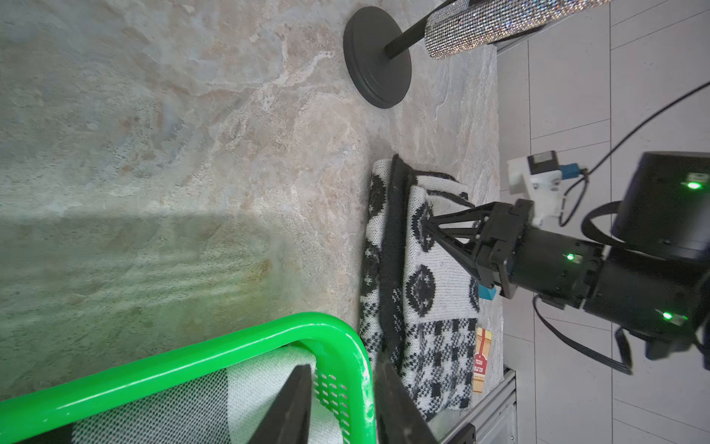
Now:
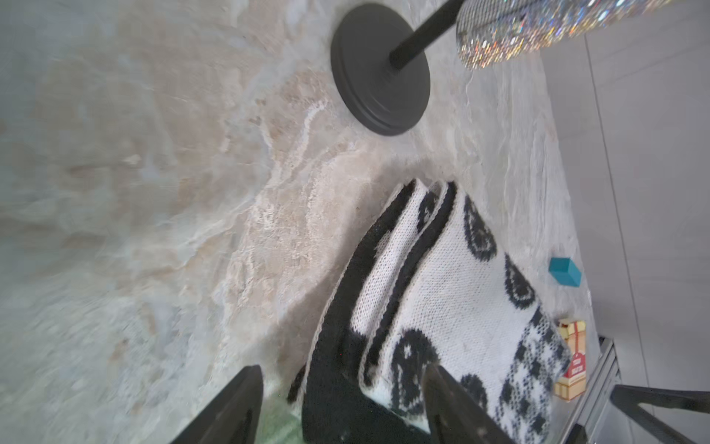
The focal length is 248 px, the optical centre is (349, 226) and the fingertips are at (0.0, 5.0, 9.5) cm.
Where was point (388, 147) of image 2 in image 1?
[369, 111]
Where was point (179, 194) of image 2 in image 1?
[212, 48]
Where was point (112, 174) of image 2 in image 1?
[171, 8]
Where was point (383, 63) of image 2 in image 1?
[380, 51]
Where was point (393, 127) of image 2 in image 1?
[380, 98]
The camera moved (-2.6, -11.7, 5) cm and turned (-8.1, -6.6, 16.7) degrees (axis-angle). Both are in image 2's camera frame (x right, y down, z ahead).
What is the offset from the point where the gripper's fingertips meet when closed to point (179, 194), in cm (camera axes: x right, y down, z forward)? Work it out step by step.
Same point in image 1: (212, 48)
Lens distortion: small, but non-square pixels can throw off triangulation
Depth ≈ 15.9 cm
Right of the camera ≈ -10.8 cm
Down from the camera ≈ -1.9 cm
Offset = (right, down, depth) - fingertips = (-10.8, -1.9, 15.9) - (0.0, 5.0, 9.5) = (-10.8, -6.9, 6.4) cm
Between the fingers? no
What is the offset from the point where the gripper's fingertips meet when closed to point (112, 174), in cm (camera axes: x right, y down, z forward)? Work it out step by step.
Same point in image 1: (171, 8)
Lens distortion: small, but non-square pixels can throw off triangulation
Depth ≈ 14.3 cm
Right of the camera ≈ -13.7 cm
Down from the camera ≈ -2.8 cm
Offset = (right, down, depth) - fingertips = (-13.7, -2.8, 14.3) - (0.0, 5.0, 9.5) = (-13.7, -7.8, 4.8) cm
Between the fingers? no
